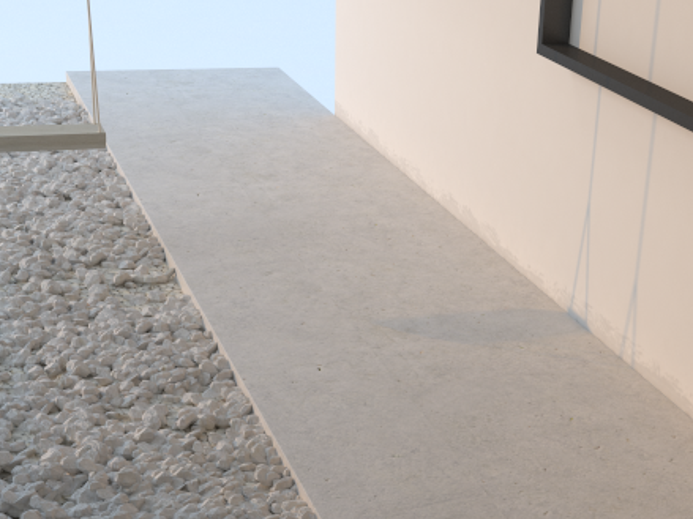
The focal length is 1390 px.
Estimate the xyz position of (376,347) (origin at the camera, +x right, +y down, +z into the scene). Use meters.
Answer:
(0.08, 0.25, 3.99)

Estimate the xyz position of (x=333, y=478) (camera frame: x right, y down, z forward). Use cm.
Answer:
(-3, 51, 323)

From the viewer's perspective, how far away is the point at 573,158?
4193mm

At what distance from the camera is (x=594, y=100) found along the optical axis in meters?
4.04

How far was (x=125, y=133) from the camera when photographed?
6.19 m

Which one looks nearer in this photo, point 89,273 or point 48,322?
point 48,322

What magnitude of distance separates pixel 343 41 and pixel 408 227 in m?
1.61

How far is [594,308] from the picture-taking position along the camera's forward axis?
13.5 feet

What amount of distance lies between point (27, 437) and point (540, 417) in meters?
1.29

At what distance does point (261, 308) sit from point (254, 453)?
0.93 metres

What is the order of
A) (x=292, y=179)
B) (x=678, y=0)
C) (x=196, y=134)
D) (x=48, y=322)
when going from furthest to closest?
(x=196, y=134) → (x=292, y=179) → (x=48, y=322) → (x=678, y=0)

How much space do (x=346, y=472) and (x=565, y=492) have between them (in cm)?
52

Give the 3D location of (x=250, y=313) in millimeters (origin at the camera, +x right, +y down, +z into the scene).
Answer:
(-285, 162, 4229)

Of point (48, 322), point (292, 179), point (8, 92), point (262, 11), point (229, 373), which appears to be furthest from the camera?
point (262, 11)

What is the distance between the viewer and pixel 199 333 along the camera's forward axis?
416 cm

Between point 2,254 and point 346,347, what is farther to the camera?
point 2,254

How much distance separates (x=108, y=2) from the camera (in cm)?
1352

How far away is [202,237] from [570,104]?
1399mm

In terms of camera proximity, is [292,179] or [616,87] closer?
[616,87]

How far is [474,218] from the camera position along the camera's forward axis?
501cm

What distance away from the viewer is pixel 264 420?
353 cm

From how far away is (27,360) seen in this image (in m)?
3.94

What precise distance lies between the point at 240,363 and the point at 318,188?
1.74 meters
